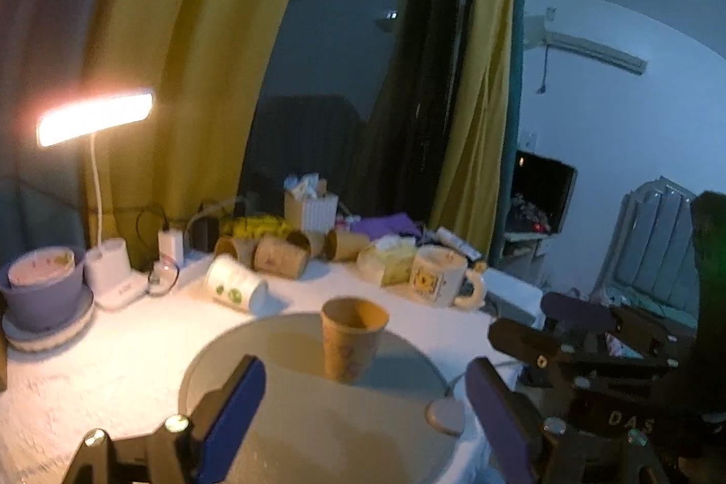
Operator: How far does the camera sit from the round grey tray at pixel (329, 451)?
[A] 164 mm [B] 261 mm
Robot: B
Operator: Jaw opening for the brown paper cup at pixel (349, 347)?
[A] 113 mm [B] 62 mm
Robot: B
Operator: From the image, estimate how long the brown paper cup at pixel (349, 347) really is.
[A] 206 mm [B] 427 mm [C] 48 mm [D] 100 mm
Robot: D
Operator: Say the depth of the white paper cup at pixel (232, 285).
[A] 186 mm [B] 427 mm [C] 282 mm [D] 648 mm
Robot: B
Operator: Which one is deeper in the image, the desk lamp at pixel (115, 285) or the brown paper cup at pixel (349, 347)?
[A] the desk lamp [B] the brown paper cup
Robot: A
